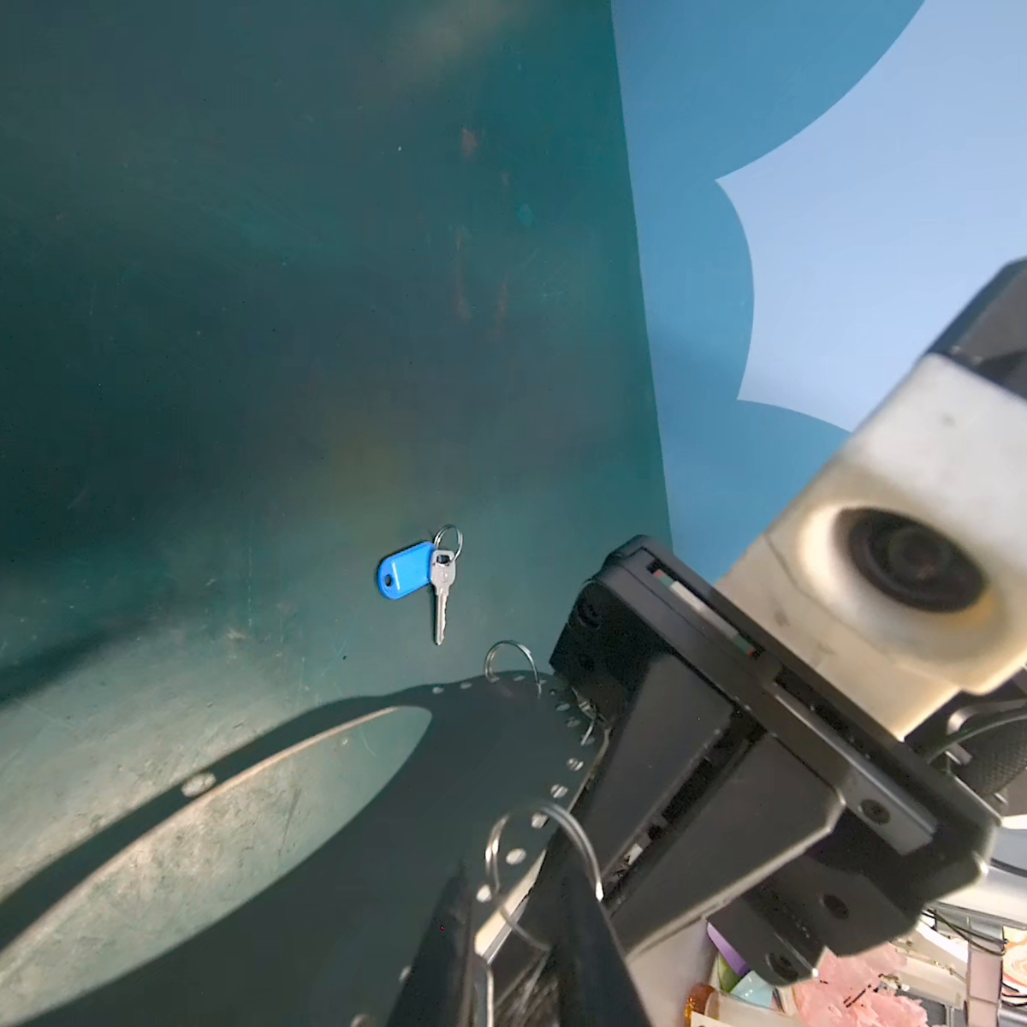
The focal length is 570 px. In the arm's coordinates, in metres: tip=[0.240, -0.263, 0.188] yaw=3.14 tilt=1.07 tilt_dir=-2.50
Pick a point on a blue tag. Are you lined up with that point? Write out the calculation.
Blue tag: at (417, 574)
Going straight down, the gripper lands at: (72, 767)
Error right in the image ~ 0.159 m
Error up in the image ~ 0.069 m
Image right, in the arm's axes = (cos(yaw), sin(yaw)) = (cos(3.14), sin(3.14)) = (-1.000, 0.002)
Image up, in the arm's axes = (-sin(yaw), cos(yaw)) = (-0.002, -1.000)
Move = error right * image right + error up * image up = 0.159 * (-1.000, 0.002) + 0.069 * (-0.002, -1.000) = (-0.159, -0.069) m
Target = tip + move = (0.240, -0.263) + (-0.159, -0.069) = (0.081, -0.332) m
Distance to move = sqrt((-0.159)**2 + (-0.069)**2) = 0.173 m
Lined up (within 0.02 m)? 0.173 >= 0.02, so no
